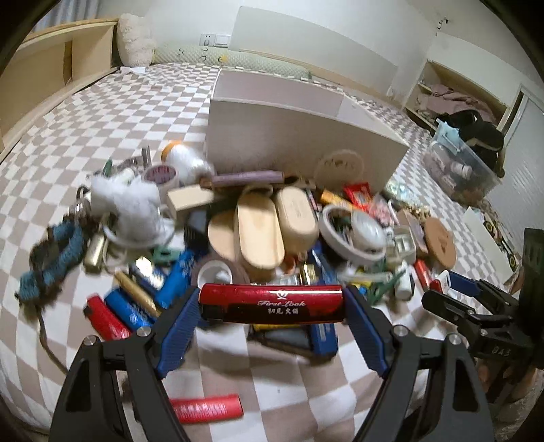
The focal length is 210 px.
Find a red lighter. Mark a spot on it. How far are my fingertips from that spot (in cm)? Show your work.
Where the fingertips would meet: pixel (269, 287), depth ≈ 13.1 cm
Red lighter: pixel (246, 304), depth ≈ 10.6 cm
Forward = object depth − fingertip depth = 10.6 − 13.1 = -2.5 cm
Right of the fingertips ≈ -1.2 cm
Down from the fingertips ≈ 0.4 cm
Total distance = √(forward² + right² + down²) = √((-2.5)² + (-1.2)² + 0.4²) = 2.8 cm
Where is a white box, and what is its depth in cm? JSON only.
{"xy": [267, 121], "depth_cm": 21.4}
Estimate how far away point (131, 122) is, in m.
0.33
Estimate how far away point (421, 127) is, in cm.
114.6
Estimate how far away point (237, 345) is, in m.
0.15
